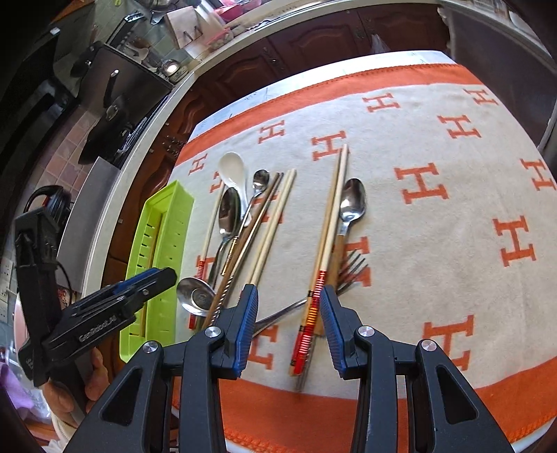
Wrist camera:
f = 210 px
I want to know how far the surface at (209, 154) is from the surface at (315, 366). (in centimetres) It's about 40cm.
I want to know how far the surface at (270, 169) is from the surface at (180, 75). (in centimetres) It's about 98cm.
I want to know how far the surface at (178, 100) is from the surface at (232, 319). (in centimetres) It's about 83cm.
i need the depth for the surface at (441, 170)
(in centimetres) 17cm from the camera.
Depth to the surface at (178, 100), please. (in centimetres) I'd estimate 59cm.
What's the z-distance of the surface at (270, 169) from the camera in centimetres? Approximately 28cm.
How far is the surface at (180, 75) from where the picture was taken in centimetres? It's 72cm away.
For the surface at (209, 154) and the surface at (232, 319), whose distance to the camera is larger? The surface at (209, 154), it's more distant.
